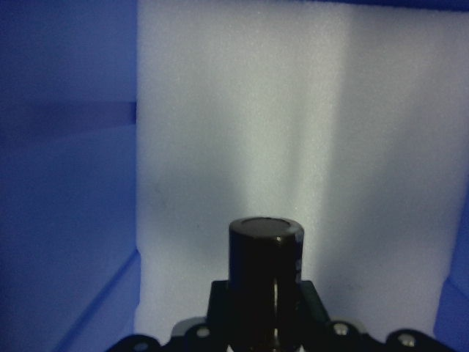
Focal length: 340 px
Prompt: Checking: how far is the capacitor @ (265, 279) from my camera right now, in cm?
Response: 12.0cm

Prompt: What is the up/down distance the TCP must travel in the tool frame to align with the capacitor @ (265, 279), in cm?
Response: Up: 2.6cm

